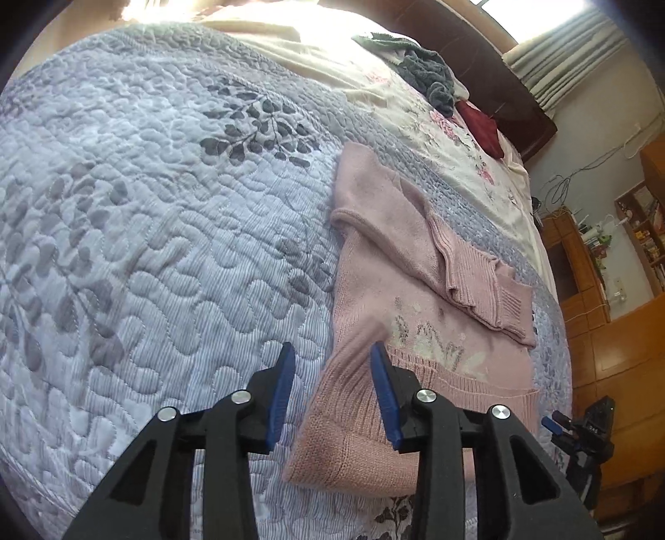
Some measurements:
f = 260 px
Give the depth of point [120, 312] relative to the camera. Answer in a sentence.
The depth at point [120, 312] is 0.114 metres.
Range to point [488, 364]? Answer in a sentence.
Measured from the camera, point [488, 364] is 0.320 metres away.
What is the distance between the camera and point [152, 317]? Answer in a sentence.
The z-distance from the camera to point [152, 317] is 0.127 metres.
Give me the depth of point [380, 196]. Answer in a sentence.
From where the picture was taken, point [380, 196] is about 0.313 metres away.
Report the depth value at point [302, 191]. Answer in a sentence.
Along the camera's viewing axis, point [302, 191] is 0.256 metres out.
Estimate the real-world distance between point [488, 364] and point [120, 312]. Answer in a sentence.
Taking depth into account, point [488, 364] and point [120, 312] are 0.431 metres apart.
